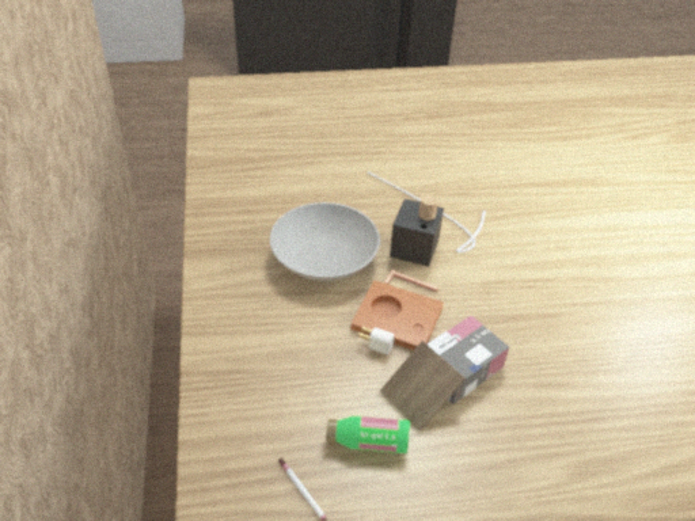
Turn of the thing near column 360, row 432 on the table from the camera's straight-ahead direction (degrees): 87°
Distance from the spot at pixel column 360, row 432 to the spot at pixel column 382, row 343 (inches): 6.5 inches
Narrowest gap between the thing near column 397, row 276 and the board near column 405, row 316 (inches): 0.3 inches
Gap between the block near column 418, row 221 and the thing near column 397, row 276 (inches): 1.4 inches
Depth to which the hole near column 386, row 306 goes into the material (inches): 0.5 inches
